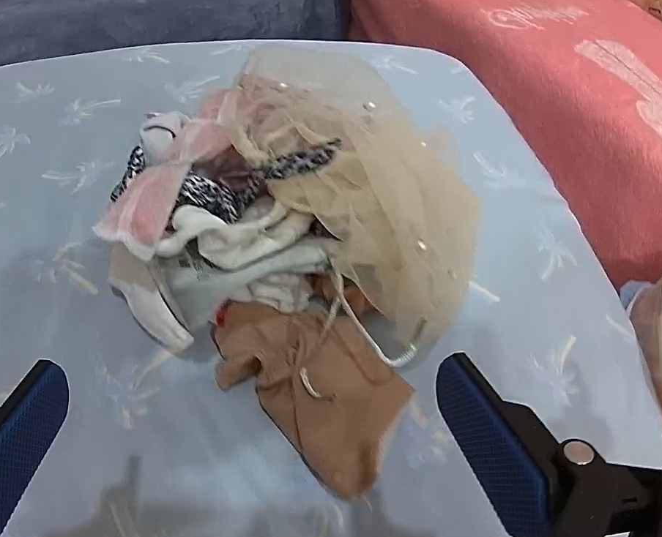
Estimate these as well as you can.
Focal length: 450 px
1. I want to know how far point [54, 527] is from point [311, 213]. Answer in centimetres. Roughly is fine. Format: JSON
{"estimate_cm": 20}
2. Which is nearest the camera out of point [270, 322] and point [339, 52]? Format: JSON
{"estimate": "point [270, 322]"}
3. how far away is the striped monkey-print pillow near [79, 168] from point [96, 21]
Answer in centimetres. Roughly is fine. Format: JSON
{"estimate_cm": null}
